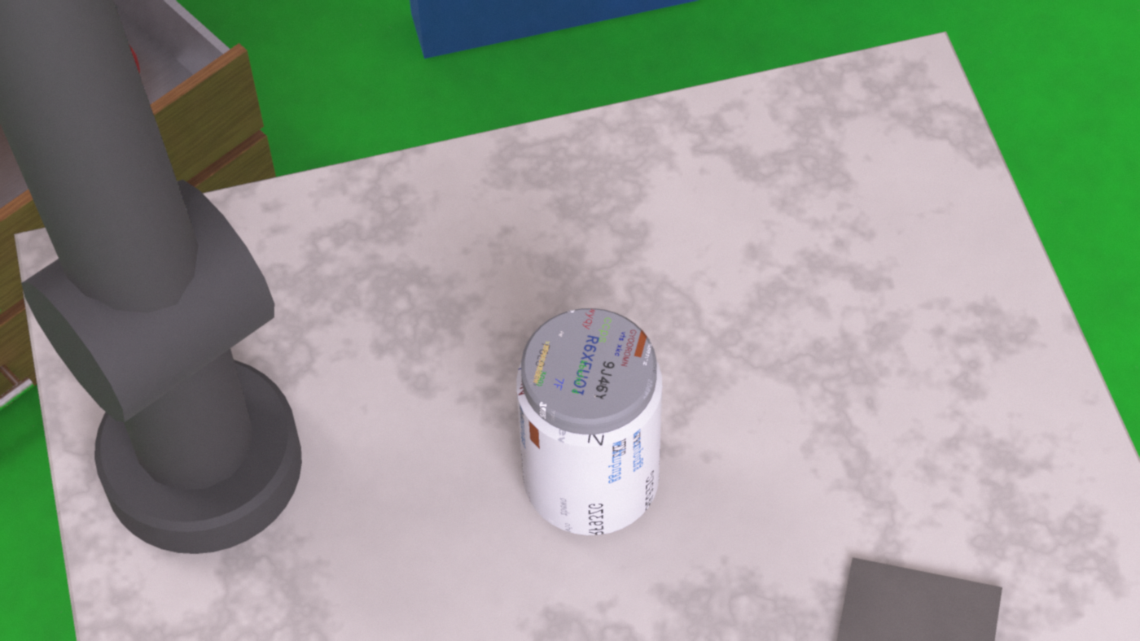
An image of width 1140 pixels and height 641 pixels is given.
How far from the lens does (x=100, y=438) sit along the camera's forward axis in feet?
4.098

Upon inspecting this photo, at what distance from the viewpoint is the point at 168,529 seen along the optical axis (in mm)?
1222

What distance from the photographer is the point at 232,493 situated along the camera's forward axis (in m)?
1.229

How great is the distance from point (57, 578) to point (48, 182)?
1.096m

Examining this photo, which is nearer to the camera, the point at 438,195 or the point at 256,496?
the point at 256,496

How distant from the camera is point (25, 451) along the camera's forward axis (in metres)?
2.111

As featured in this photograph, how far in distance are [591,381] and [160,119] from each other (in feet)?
3.156

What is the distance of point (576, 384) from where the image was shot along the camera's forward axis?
1156mm

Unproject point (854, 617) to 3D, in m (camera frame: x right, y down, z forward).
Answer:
(0.154, 0.161, 1.215)

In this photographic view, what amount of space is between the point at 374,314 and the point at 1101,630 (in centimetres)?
45.4

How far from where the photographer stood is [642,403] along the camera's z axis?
1.153 meters

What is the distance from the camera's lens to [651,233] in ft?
4.459

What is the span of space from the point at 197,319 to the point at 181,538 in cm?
18.0

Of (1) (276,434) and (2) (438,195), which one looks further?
(2) (438,195)

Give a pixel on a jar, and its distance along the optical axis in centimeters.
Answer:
[589, 420], 114.5 centimeters

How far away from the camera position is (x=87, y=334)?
1075 mm

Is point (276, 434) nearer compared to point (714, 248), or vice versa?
point (276, 434)

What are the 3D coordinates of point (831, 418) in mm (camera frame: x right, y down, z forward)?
(150, 56, 1288)
